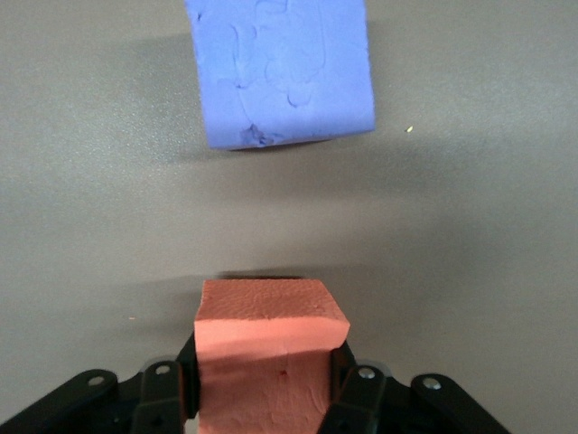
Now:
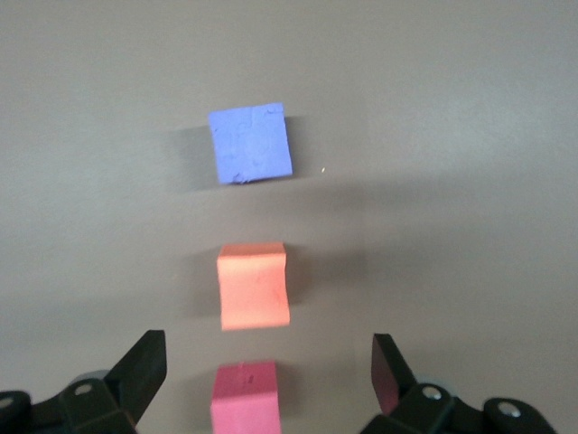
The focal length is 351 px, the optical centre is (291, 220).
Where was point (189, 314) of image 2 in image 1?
hidden
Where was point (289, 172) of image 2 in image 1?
[367, 124]
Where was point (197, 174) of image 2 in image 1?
[169, 130]
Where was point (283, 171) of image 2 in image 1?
[354, 122]
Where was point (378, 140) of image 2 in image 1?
[513, 77]
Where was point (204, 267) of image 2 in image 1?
[183, 303]
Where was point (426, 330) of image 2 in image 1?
[559, 410]
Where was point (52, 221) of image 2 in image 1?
out of view
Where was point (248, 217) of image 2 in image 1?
[266, 215]
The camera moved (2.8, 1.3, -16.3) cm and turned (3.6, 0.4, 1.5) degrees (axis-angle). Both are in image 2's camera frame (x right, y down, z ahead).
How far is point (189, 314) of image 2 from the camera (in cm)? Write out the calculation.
In image 1: hidden, so can't triangulate
Depth by eye: about 35.6 cm
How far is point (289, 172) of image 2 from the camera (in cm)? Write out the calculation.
In image 1: (367, 124)
Lens distortion: small
Corrected for the turn = (367, 124) rotated by (-3.6, -0.4, -1.5) degrees = (361, 146)
Disparity in x = 361 - 289 = 72 px
Pixels from centre = 361 - 291 = 70 px
Depth = (focal length * move right - pixels from centre * move ahead) / disparity = (351 * 2.8 - 70 * (-16.3)) / 72 = (982.8 - (-1141)) / 72 = 2123.8 / 72 = 29.5 cm
